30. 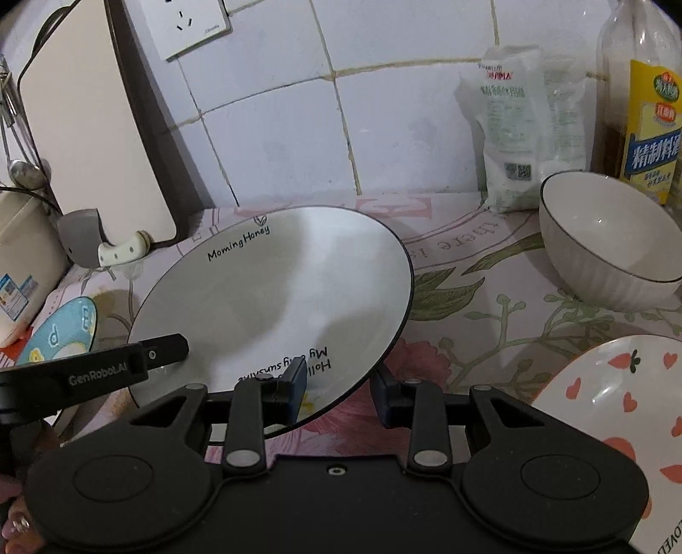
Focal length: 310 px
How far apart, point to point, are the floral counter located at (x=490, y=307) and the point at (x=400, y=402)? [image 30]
5.0 in.
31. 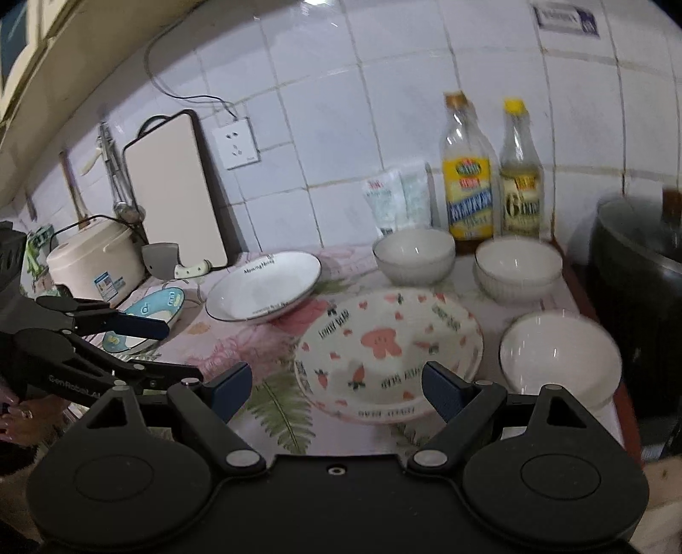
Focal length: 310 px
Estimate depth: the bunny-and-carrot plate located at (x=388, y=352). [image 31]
13.9 in.
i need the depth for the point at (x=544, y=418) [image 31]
2.5 in.
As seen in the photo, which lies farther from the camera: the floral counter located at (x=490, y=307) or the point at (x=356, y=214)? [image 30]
The point at (x=356, y=214).
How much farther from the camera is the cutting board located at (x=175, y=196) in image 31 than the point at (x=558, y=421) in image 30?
22.6 in.
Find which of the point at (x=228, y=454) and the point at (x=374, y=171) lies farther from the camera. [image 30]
The point at (x=374, y=171).
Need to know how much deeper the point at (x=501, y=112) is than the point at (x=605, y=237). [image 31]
4.0 in.
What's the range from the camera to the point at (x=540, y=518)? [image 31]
1.4 in.
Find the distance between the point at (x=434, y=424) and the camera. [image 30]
2.8 in.
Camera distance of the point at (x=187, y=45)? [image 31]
17.5 in.
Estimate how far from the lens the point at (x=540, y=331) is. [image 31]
10.3 in.
